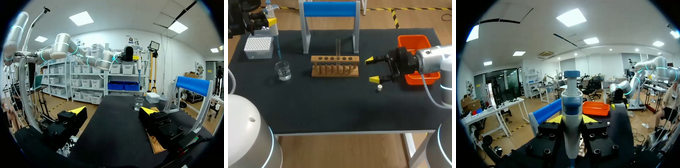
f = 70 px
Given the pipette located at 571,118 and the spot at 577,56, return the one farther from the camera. The spot at 577,56
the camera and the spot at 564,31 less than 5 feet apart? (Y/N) N
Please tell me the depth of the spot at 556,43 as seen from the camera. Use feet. Around 9.3 feet
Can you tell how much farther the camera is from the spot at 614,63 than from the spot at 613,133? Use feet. Around 13.1 feet
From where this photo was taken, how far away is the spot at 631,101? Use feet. Around 6.5 feet
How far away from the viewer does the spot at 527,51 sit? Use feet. Around 9.5 feet
